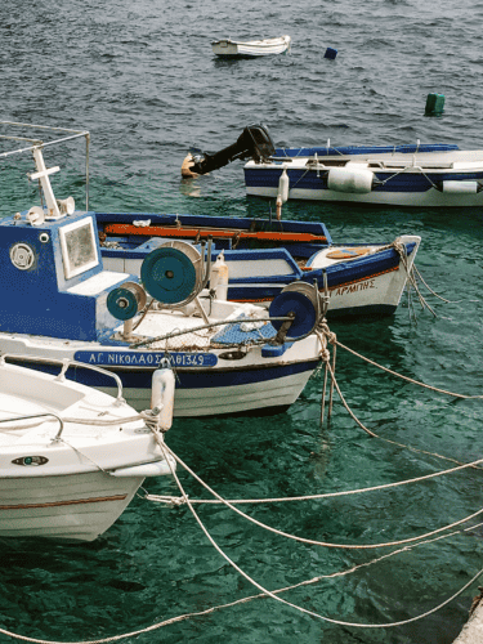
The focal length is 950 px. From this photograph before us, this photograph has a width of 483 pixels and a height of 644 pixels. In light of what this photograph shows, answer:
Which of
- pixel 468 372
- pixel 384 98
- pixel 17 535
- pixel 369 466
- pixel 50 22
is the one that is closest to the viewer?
pixel 17 535

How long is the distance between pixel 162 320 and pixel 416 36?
157 ft

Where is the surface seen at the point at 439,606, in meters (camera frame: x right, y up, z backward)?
(1.98, -2.85, -9.74)

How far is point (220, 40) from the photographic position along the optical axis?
47.2m

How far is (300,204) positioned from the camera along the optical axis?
24.5 metres

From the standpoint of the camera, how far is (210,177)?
86.5 feet

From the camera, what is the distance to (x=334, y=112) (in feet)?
119

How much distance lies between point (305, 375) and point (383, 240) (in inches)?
380

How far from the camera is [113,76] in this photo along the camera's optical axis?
4119 cm

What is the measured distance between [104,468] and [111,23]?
5084 cm

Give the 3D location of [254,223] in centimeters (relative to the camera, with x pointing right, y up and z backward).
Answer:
(23, 186, -1792)

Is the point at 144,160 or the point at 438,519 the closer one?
the point at 438,519

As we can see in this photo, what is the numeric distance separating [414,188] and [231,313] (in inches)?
451

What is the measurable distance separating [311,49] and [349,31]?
30.1ft

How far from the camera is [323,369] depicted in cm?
1505

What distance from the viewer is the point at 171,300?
13.4m

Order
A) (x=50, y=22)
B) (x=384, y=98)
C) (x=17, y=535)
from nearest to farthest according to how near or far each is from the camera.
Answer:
1. (x=17, y=535)
2. (x=384, y=98)
3. (x=50, y=22)

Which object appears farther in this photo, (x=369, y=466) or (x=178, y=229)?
(x=178, y=229)

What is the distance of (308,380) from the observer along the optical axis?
1404cm

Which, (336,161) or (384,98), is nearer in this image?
(336,161)

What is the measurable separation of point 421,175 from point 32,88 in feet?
63.3

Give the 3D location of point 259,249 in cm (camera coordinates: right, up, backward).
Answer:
(32, 131, -1716)

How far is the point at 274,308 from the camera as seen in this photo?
521 inches
